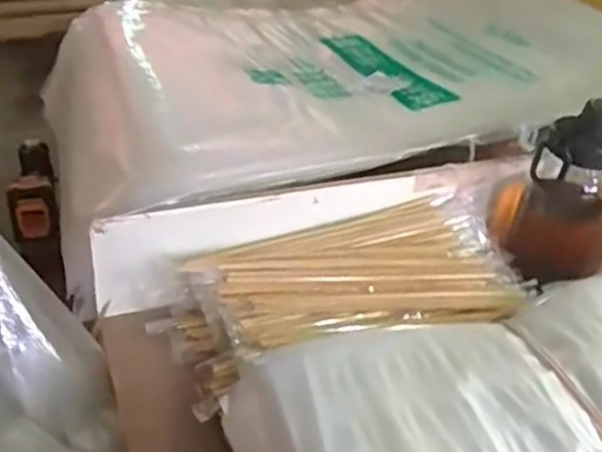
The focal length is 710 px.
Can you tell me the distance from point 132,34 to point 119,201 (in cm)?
34.1

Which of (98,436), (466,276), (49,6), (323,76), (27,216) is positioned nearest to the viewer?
(98,436)

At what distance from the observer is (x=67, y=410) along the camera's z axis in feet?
2.040

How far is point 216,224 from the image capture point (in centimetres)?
63.8

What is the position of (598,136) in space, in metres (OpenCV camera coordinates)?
(0.275, -0.083, 0.640)

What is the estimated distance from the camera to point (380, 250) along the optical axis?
2.132 ft

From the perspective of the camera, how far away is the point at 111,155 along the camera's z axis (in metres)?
0.678

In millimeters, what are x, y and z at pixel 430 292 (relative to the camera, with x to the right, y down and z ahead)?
(113, 58, 615)

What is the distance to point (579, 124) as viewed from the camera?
0.654m

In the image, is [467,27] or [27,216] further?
[27,216]

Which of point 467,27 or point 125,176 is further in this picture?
point 467,27

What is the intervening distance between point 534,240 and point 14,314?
1.548 ft

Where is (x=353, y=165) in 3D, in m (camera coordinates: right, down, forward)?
(0.050, -0.058, 0.676)

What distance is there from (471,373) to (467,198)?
0.263 m

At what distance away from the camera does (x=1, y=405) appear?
59.9 centimetres

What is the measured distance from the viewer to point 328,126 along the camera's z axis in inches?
28.19

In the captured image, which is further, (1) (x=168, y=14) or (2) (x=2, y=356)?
(1) (x=168, y=14)

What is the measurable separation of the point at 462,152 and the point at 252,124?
0.762ft

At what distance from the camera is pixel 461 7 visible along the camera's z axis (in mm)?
1000

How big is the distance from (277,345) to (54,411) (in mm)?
216

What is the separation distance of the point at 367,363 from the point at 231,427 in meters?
0.106

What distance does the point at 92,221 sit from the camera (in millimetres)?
599

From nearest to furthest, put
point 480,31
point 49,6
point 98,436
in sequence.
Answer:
point 98,436 → point 480,31 → point 49,6
